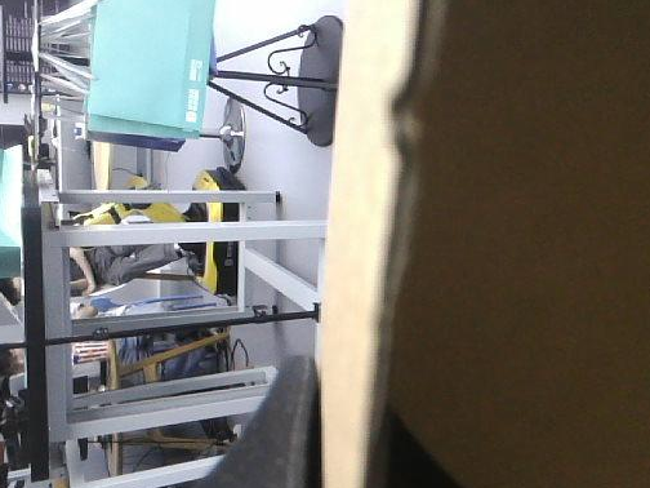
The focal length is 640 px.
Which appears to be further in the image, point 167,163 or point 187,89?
point 167,163

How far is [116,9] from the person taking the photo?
5.795ft

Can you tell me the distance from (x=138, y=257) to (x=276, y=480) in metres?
3.988

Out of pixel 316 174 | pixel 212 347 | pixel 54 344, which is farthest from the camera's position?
pixel 212 347

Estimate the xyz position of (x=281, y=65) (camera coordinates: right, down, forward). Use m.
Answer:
(-0.174, -0.723, 2.567)

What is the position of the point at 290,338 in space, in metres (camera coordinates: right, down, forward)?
(-0.145, 0.403, 2.709)

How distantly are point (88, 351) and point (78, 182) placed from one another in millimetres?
1808

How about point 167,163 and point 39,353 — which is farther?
point 167,163

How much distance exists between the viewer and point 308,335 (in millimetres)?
2525

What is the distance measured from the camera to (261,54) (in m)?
2.708

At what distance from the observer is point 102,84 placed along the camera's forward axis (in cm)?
177.8

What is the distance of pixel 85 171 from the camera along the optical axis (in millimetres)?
4452

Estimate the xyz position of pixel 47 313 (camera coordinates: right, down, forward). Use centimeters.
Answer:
(-71.7, 17.8, 165.9)

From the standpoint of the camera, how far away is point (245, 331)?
331.8 centimetres

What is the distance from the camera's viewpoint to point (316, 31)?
232.8cm

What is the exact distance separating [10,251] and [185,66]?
0.711 m

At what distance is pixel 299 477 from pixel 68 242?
1.709 metres

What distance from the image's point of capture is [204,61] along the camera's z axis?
1.855 meters

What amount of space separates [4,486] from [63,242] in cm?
65.9

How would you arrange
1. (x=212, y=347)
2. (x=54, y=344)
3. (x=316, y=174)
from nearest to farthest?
(x=54, y=344) < (x=316, y=174) < (x=212, y=347)

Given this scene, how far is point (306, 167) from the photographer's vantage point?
2.516m

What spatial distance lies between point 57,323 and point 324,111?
117.1 cm

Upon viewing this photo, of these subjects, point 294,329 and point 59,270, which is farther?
point 294,329
